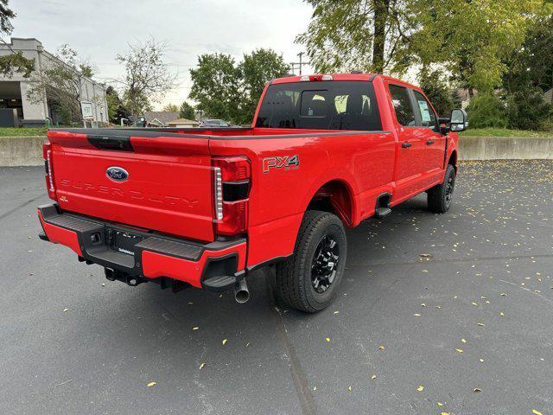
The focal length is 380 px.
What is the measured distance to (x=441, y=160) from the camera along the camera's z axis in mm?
6035

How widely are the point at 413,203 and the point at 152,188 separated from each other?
20.5 ft

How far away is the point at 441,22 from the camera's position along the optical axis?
38.8 ft

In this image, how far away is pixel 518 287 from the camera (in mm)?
3811

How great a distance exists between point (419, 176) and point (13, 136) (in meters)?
14.4

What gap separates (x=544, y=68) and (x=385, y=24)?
14.9 metres

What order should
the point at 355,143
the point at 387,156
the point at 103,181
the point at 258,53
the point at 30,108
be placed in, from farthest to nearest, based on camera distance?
the point at 258,53 > the point at 30,108 > the point at 387,156 > the point at 355,143 > the point at 103,181

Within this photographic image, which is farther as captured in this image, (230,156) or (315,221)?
(315,221)

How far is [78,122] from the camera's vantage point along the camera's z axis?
21344 millimetres

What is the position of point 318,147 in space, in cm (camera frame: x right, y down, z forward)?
(31, -44, 282)

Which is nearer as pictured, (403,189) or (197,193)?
(197,193)

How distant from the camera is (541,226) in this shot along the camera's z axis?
5965mm

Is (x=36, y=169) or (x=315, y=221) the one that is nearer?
(x=315, y=221)

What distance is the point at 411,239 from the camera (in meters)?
5.35

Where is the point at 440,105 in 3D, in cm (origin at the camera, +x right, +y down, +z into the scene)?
(1246, -772, 2900)

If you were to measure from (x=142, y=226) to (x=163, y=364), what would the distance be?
96cm

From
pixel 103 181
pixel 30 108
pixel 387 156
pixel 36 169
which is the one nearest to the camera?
pixel 103 181

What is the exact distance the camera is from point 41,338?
2.90 meters

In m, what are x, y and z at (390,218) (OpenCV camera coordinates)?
(1.93, 0.18, 6.49)

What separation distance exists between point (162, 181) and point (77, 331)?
1.55m

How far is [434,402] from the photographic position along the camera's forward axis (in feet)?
7.48

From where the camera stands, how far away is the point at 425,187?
5.51 metres

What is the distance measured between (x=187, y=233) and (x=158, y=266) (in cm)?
26
